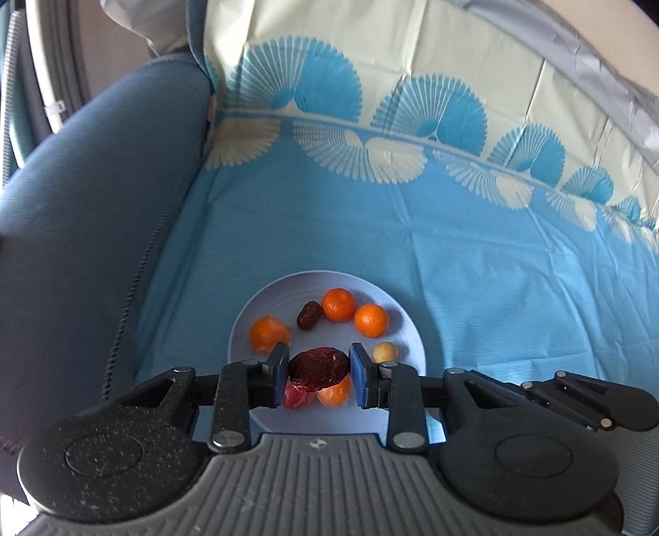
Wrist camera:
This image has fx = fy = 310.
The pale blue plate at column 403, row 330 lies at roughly 12.6 in from the camera.
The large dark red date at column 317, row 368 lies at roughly 5.3 in from the camera.
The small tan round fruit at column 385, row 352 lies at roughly 11.7 in from the camera.
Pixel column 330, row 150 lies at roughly 20.8 in from the camera.
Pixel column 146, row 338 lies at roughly 10.6 in from the camera.
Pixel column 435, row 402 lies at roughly 3.6 in from the camera.
